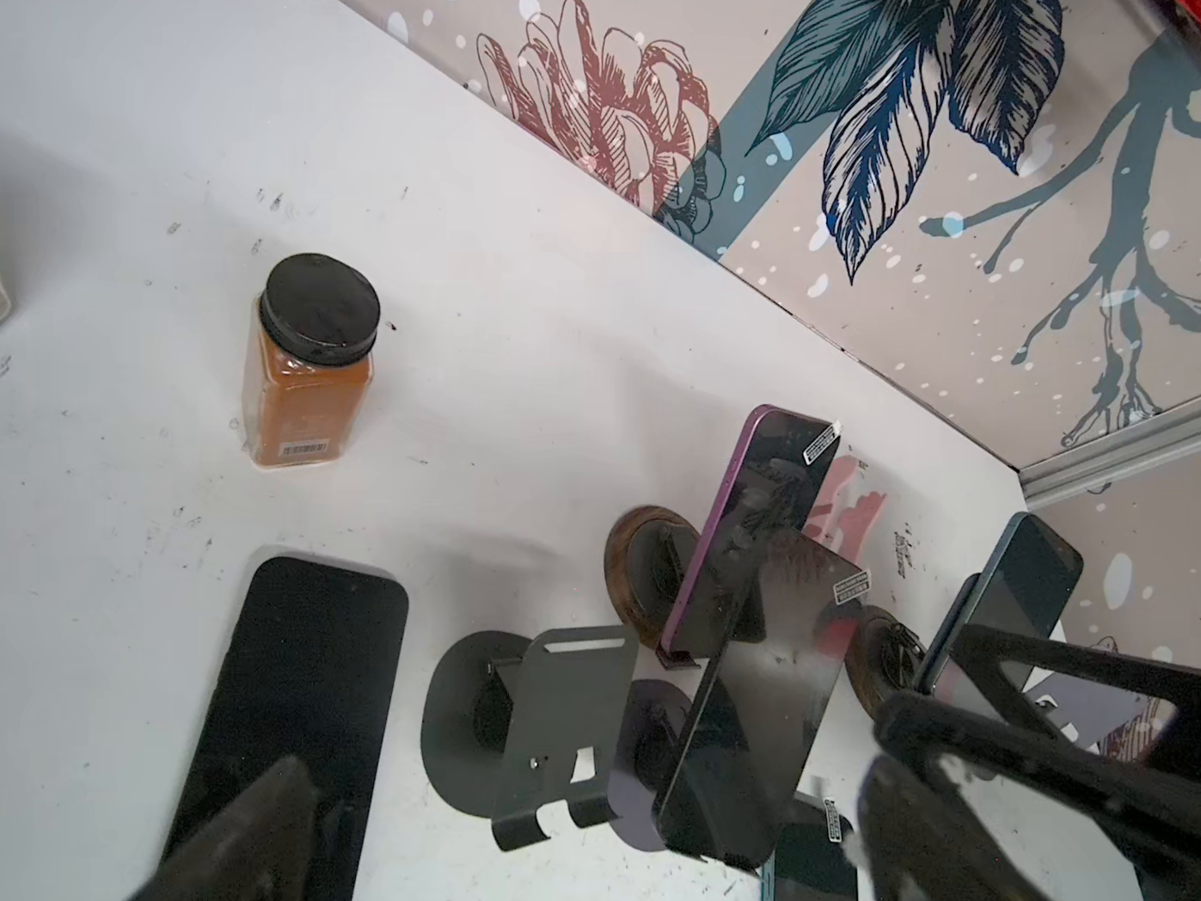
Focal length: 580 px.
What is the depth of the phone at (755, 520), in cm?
32.0
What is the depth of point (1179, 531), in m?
0.665
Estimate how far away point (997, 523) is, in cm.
68.7
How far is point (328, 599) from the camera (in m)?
0.274
